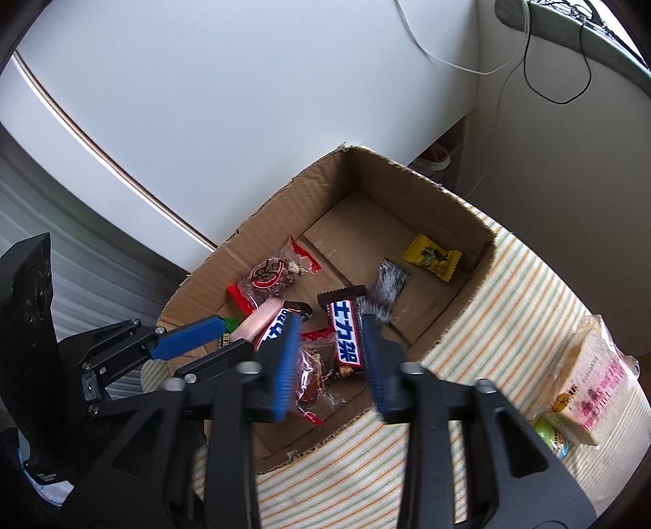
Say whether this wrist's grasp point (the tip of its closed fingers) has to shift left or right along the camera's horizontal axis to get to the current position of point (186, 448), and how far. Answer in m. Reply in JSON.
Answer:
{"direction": "left", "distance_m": 0.041}

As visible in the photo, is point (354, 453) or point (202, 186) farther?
point (202, 186)

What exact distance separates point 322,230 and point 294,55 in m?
0.201

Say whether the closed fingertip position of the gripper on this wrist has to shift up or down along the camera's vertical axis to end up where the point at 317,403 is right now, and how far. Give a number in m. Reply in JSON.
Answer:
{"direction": "down", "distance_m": 0.098}

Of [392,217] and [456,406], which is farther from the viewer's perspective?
[392,217]

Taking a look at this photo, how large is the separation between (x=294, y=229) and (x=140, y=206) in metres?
0.173

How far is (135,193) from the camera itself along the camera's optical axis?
178mm

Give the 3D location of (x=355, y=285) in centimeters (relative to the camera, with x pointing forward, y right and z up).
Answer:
(22.1, 2.5, -2.6)

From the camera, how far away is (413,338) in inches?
8.15

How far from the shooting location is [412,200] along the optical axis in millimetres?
242

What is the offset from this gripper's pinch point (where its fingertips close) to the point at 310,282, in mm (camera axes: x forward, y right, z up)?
(130, -19, 10)

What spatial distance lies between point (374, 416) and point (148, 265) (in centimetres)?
41.5

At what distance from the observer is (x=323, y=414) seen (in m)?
0.195

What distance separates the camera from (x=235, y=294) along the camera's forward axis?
0.263 metres

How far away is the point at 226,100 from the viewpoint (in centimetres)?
19.2

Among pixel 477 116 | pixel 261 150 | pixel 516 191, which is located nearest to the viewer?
pixel 261 150

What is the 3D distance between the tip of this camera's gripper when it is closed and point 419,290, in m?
0.127

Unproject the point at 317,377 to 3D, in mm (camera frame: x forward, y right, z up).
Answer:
(184, -7, -96)

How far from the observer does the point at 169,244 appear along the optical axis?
238mm

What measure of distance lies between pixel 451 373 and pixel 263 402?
0.187 metres

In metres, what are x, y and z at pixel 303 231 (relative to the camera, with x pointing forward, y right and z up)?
(0.294, -0.028, 0.030)

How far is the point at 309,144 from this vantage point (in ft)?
0.964

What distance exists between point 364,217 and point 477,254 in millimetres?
129

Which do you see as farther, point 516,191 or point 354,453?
point 516,191

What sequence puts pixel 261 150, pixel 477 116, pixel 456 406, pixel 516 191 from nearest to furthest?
1. pixel 456 406
2. pixel 261 150
3. pixel 477 116
4. pixel 516 191

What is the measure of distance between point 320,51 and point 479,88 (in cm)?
44.5

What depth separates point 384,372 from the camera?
77mm
